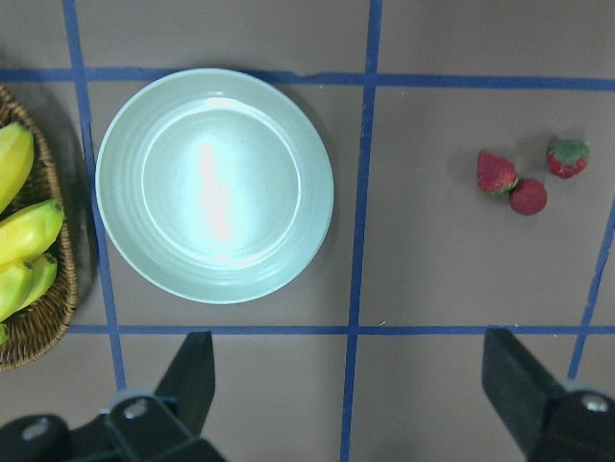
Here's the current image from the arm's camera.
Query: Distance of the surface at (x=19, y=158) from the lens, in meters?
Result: Its depth is about 0.327 m.
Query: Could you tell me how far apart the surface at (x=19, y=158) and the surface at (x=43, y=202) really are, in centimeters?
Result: Around 3.6 cm.
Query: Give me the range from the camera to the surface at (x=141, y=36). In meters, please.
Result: Close to 0.355 m.
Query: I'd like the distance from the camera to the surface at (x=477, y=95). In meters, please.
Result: Looks like 0.379 m.
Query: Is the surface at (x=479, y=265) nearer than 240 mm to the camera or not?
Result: No.
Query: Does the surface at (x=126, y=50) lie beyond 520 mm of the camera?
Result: No.
